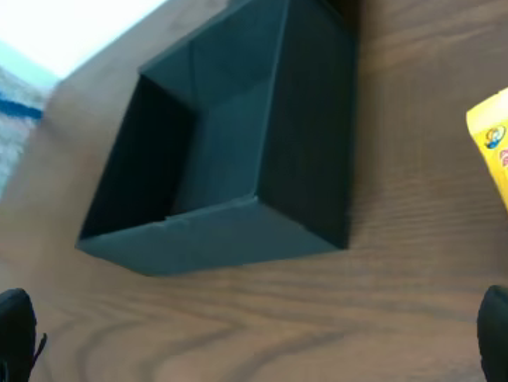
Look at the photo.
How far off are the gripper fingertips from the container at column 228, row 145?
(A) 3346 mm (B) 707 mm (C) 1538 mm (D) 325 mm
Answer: D
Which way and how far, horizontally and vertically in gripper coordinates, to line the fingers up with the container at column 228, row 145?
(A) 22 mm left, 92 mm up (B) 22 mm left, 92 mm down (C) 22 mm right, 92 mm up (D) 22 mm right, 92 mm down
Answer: B
